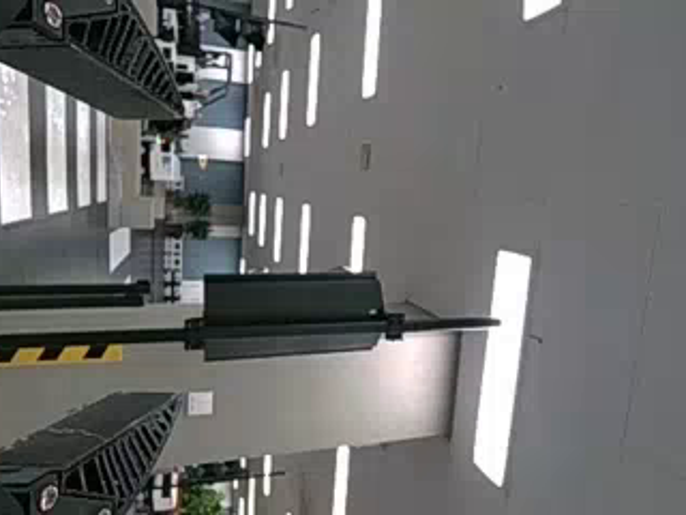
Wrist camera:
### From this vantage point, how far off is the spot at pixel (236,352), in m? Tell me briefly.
Approximately 1.78 m.

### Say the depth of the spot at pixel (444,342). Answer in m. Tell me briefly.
Maybe 2.81 m.

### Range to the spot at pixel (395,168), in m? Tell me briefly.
Depth: 3.79 m.

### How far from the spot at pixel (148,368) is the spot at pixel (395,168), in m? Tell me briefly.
Roughly 2.40 m in a straight line.

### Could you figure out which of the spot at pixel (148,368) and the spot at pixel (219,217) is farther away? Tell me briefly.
The spot at pixel (219,217) sits farther back.

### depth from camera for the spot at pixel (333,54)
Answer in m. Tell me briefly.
Looks like 5.48 m.

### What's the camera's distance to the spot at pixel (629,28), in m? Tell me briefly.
It's 1.75 m away.

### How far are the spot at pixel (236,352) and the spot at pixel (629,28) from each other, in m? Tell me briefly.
Close to 1.97 m.

